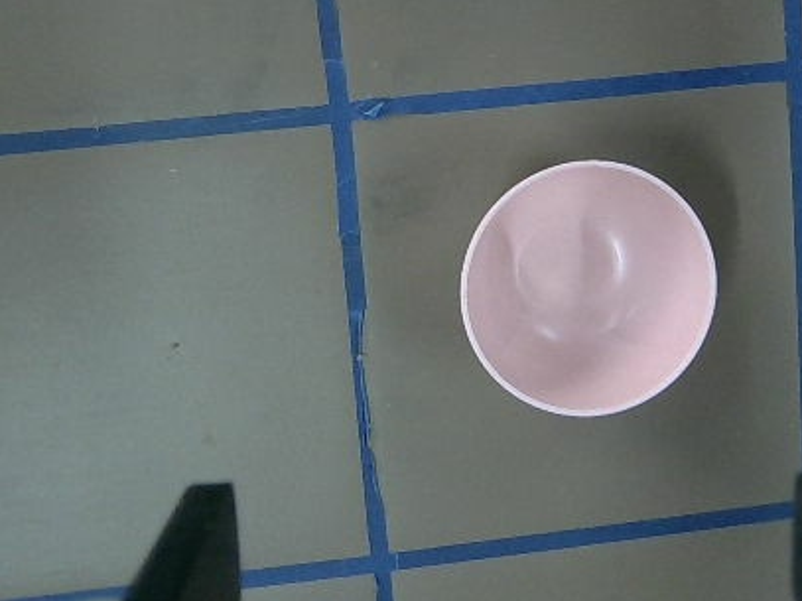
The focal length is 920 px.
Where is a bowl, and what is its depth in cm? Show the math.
Location: (588, 284)
Opposite edges: (496, 380), (679, 197)
Apparent size = √((679 - 496)² + (380 - 197)²) = 259 px
Real size ≈ 11.9 cm
Distance = focal length · real size / apparent size = 920 · 11.9 / 259 = 42.3 cm
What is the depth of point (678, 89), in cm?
46.6
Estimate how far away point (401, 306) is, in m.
0.467
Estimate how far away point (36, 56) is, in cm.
43.7
